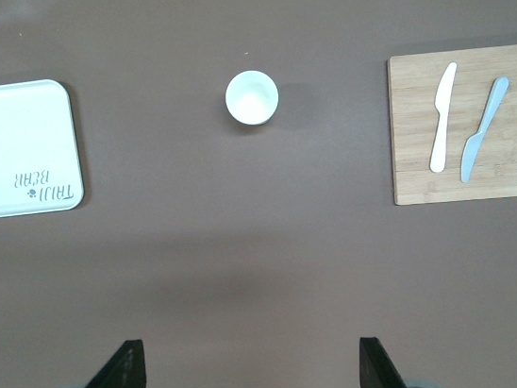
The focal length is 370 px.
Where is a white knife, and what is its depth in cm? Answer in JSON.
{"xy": [444, 92], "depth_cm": 58.1}
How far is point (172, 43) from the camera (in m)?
0.60
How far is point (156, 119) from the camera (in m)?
0.62
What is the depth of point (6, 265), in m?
0.65
